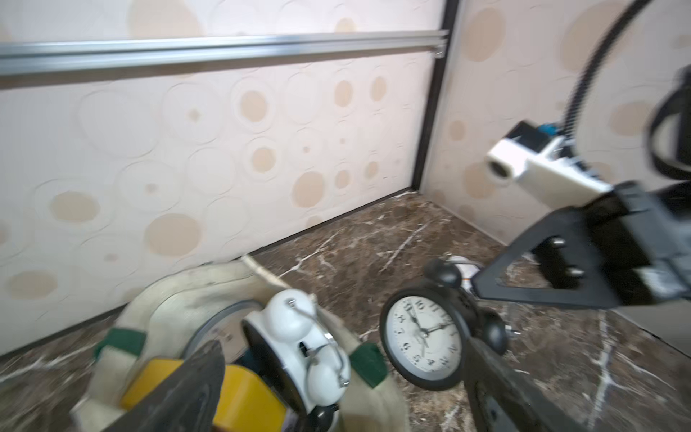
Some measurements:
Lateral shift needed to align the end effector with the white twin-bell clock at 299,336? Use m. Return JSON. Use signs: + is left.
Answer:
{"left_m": 0.041}
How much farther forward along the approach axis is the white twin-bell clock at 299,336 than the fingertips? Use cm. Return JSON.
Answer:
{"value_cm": 9.3}
